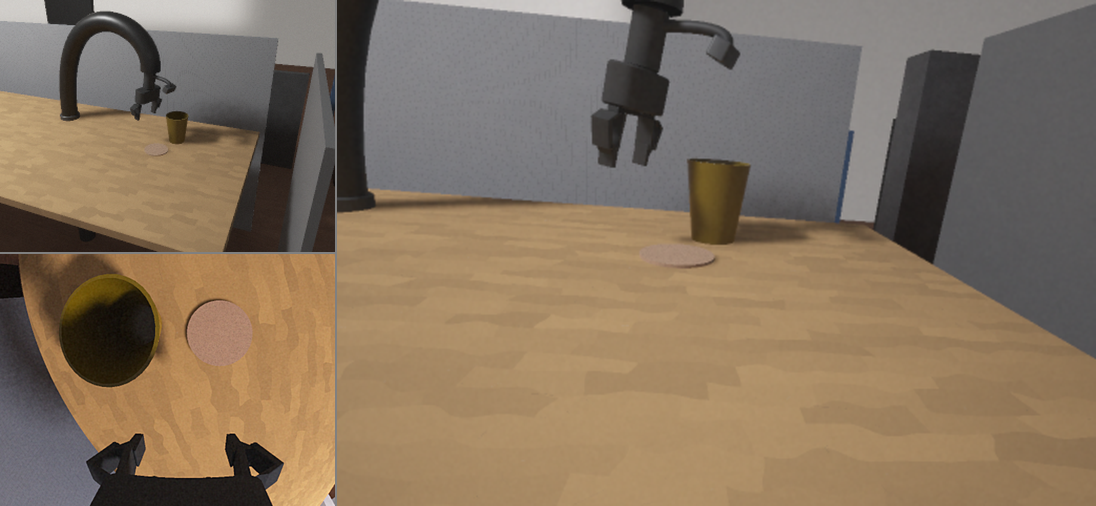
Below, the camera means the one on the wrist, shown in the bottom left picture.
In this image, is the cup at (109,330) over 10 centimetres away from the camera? Yes.
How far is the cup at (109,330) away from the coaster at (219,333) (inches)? About 5.6 inches apart.
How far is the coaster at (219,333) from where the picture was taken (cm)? 20.8 centimetres, roughly.
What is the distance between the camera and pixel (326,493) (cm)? I'd estimate 37.6 centimetres.
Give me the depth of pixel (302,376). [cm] Close to 21.6 centimetres.
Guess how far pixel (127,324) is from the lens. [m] Close to 0.216 metres.
